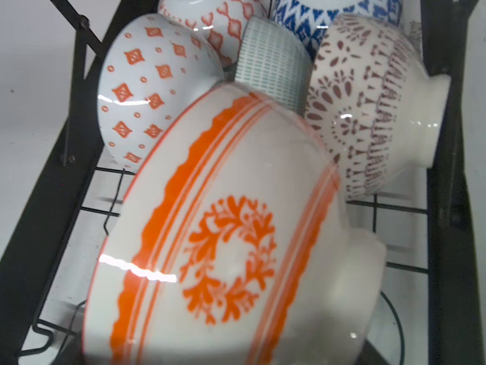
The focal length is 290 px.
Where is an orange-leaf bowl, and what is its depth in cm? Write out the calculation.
Location: (224, 248)
Opposite edges: (120, 214), (367, 329)
Span in the image = √((367 - 120)² + (329 - 214)²) = 272 px
Physical span ≈ 6.7 cm
Distance = focal length · physical span / span in the image = 290 · 6.7 / 272 = 7.1 cm
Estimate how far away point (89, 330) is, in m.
0.069
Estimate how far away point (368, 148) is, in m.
0.149
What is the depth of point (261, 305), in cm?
6.8
